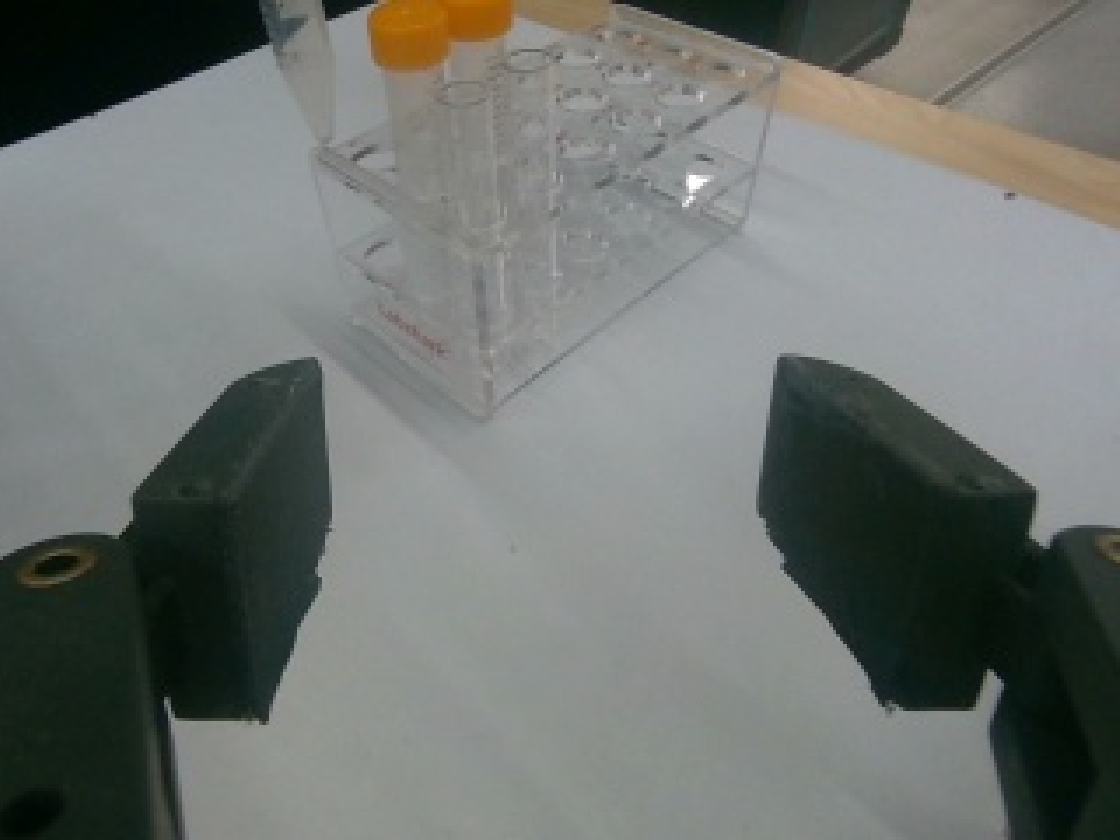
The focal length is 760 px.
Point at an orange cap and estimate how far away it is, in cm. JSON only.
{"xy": [425, 36], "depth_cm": 19.3}
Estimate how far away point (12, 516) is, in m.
0.24
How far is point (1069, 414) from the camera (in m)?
0.25
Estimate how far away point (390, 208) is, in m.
0.23
